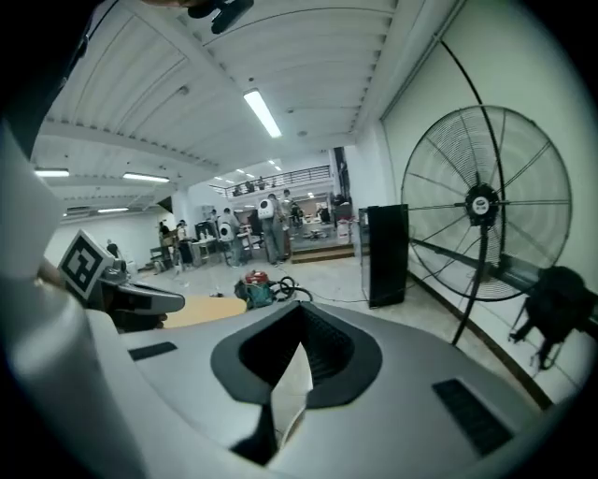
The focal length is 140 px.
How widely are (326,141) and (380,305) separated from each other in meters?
3.751

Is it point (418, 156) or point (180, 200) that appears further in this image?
point (180, 200)

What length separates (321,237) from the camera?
14.554 ft

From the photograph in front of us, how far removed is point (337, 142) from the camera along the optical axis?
3272 mm

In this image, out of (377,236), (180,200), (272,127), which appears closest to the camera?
(377,236)

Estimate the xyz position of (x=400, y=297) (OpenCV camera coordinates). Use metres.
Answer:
(1.124, 0.723, 1.344)

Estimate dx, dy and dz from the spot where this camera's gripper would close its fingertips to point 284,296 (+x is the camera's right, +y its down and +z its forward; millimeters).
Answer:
(-243, 856, 1845)

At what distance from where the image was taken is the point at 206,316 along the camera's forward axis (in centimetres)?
93.7

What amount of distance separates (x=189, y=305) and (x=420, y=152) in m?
3.246

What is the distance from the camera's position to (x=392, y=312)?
4.134 ft

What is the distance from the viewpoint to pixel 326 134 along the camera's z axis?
3151mm

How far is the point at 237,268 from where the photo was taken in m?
3.526

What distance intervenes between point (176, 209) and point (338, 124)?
18.358 ft

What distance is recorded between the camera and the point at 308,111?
2215 millimetres

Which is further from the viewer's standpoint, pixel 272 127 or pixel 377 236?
pixel 272 127

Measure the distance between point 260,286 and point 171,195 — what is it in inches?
195.80

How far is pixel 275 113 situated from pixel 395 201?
2761 mm

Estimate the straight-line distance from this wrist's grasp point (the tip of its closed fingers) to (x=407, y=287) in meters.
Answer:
2.067

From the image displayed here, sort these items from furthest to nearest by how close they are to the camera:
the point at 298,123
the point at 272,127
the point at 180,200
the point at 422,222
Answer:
1. the point at 180,200
2. the point at 298,123
3. the point at 272,127
4. the point at 422,222

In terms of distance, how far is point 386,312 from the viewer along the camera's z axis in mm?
1292

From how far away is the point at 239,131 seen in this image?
2433 millimetres

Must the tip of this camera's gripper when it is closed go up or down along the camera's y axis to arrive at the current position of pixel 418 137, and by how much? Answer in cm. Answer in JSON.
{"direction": "up", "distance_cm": 132.6}

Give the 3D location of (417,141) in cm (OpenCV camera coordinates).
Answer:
(156.3, -124.4, 139.5)

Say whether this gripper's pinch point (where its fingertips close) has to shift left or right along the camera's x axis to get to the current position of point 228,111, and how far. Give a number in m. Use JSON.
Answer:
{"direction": "left", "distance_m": 1.228}

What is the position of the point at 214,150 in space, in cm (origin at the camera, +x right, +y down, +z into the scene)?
(-213.9, -204.5, 285.5)

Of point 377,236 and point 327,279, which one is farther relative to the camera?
point 327,279

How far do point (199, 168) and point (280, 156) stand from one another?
2330 mm
